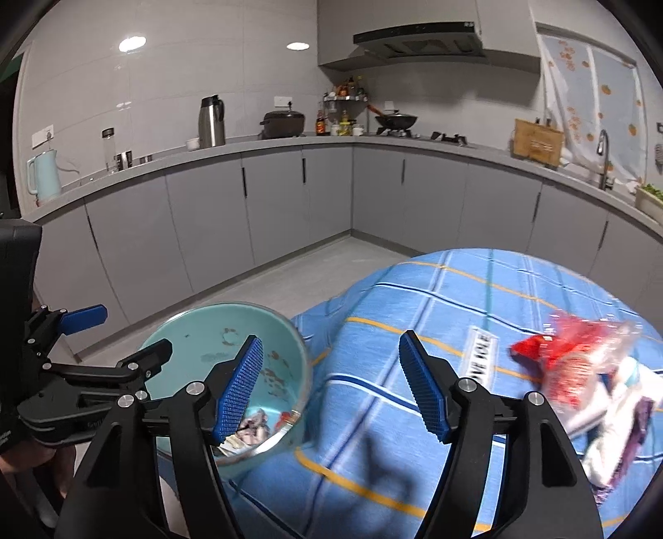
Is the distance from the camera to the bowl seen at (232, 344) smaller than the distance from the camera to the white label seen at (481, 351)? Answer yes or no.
No

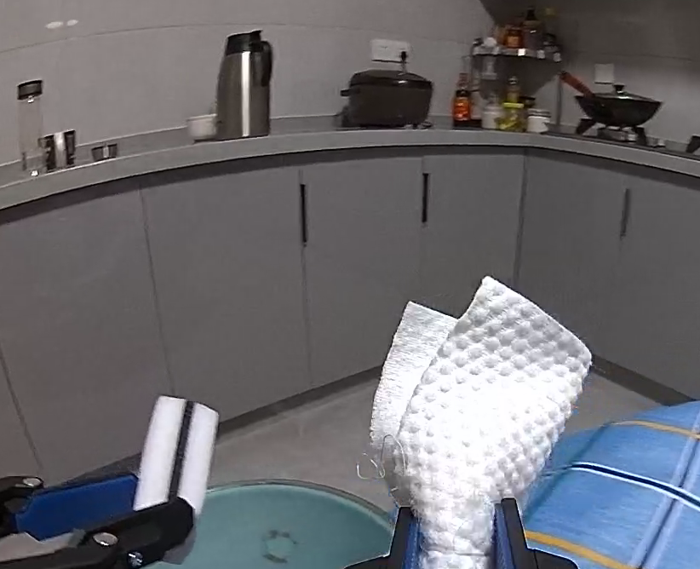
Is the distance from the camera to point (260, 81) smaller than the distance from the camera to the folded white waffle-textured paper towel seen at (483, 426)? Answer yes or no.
No

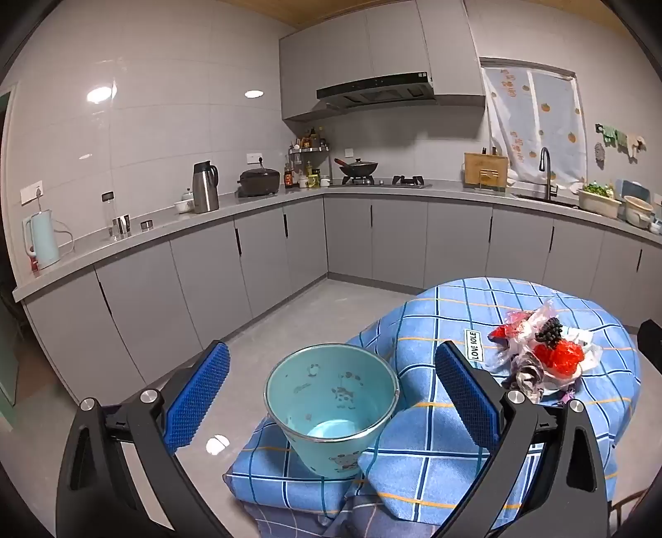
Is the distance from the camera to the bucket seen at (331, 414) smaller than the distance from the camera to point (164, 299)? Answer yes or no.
Yes

